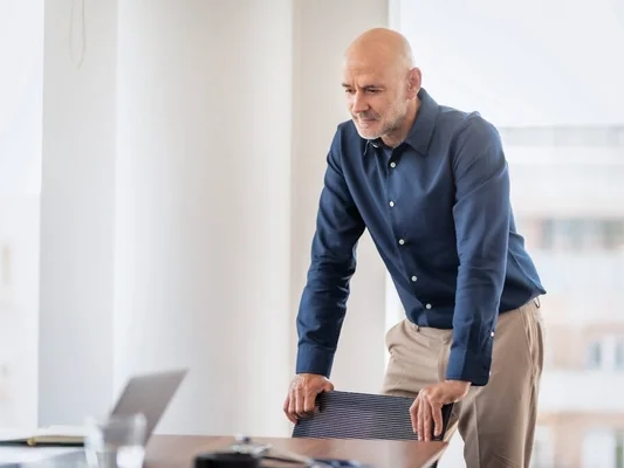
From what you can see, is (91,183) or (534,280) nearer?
(534,280)

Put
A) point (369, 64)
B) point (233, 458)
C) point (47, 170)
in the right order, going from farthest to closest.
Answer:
point (47, 170), point (369, 64), point (233, 458)

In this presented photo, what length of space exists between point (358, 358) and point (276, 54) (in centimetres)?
108

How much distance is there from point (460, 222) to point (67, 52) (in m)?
1.57

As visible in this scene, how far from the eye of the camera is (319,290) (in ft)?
9.49

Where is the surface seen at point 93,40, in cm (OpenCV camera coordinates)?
(-73, -65, 374)

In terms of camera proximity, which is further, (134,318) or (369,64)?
(134,318)

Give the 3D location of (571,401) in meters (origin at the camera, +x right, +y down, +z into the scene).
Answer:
(0.88, 0.57, 3.81)

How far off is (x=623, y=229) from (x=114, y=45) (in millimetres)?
1842

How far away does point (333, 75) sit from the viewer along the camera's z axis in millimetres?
3902

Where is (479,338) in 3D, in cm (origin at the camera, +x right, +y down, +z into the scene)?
(38, 24, 256)

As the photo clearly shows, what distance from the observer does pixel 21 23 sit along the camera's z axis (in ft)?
11.6

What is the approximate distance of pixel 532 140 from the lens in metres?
3.79

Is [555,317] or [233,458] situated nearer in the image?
[233,458]

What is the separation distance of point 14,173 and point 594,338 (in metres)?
1.99

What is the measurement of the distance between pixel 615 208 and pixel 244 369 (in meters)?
1.36

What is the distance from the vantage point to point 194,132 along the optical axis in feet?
12.1

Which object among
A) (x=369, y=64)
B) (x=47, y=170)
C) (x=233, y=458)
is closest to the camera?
(x=233, y=458)

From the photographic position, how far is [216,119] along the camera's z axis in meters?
3.70

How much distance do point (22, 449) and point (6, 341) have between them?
5.06 feet

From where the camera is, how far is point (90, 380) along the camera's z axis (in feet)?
12.4

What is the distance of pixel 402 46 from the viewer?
2.78 m

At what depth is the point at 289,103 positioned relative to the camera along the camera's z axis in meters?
3.78
